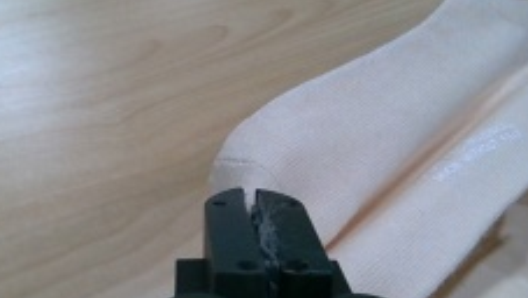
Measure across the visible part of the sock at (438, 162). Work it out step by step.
Physical size ≈ 6.3 cm
Endpoints: (363, 55), (485, 229)
Size in the image = √((485 − 363)² + (229 − 55)²) = 213 px
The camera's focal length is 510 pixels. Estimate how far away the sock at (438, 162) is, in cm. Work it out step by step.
Distance = focal length × physical size / size in the image = 510 × 6.3 / 213 = 15.1 cm
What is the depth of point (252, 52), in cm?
26.5
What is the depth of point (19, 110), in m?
0.21
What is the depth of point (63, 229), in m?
0.18
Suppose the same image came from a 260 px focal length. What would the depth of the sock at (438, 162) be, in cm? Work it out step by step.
Distance = focal length × physical size / size in the image = 260 × 6.3 / 213 = 7.7 cm
